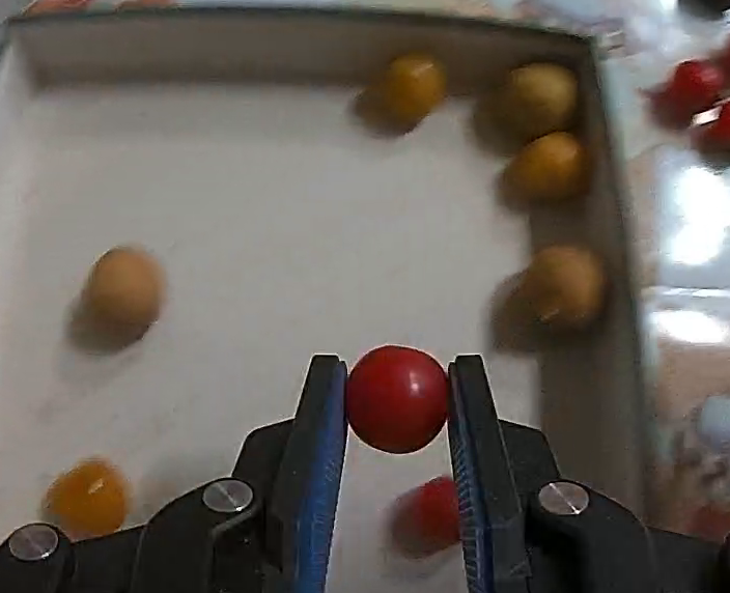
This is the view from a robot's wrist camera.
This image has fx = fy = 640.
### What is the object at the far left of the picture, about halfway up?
A round, light orange-brown ball-like object

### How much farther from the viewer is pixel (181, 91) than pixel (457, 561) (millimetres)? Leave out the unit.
36

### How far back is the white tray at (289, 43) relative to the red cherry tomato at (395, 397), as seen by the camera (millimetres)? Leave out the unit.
90

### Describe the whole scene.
A black two-fingered gripper holds a shiny red ball-like object, possibly a cherry tomato, above a shallow pale box. Several yellow and orange-brown round items and another red one lie in the box. More red items sit outside it on the right, on a shiny surface.

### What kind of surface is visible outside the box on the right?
It is a shiny, light-coloured surface with bright reflections and lines that look like tile joints.

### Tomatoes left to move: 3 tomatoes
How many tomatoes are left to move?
3 tomatoes

